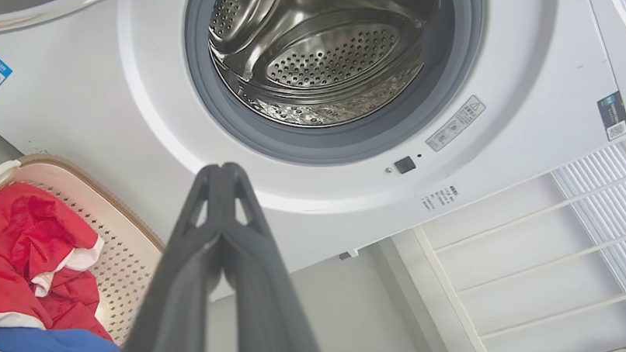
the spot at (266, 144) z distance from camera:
53.7 centimetres
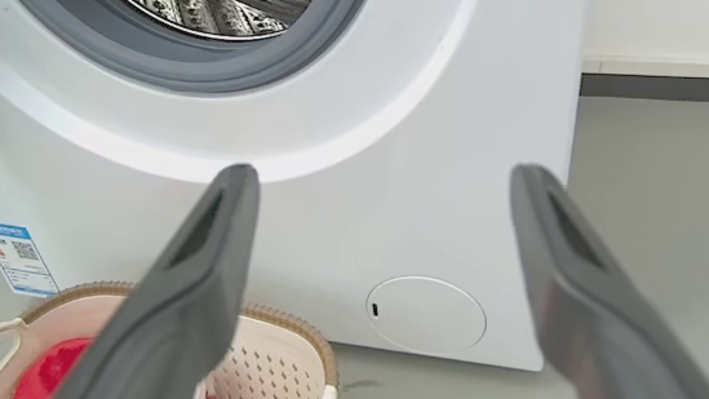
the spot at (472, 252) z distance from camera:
54.4 centimetres
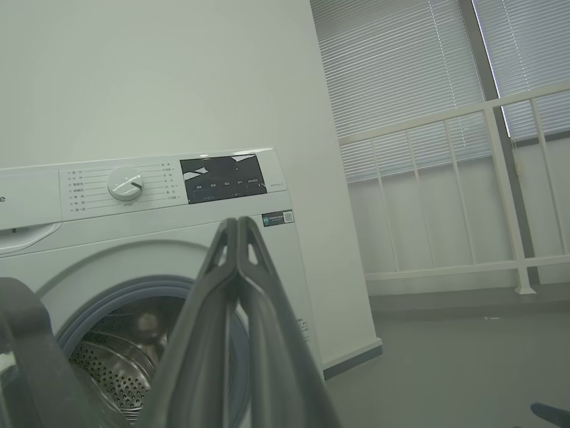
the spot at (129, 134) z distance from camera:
93.0 centimetres
